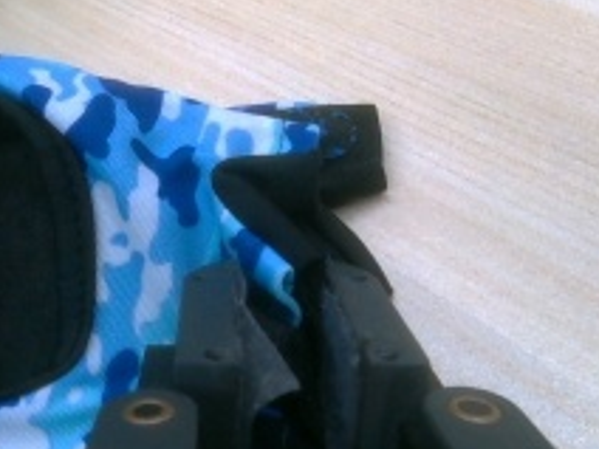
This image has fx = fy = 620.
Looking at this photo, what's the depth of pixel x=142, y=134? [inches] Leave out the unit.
4.7
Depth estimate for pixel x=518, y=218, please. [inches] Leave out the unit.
4.7
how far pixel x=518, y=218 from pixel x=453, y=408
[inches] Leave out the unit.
2.4
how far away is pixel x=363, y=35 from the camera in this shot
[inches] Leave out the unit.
5.9
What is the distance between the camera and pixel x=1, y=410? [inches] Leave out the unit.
4.0
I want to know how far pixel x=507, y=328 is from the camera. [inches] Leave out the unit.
4.3
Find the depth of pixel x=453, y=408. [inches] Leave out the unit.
2.7
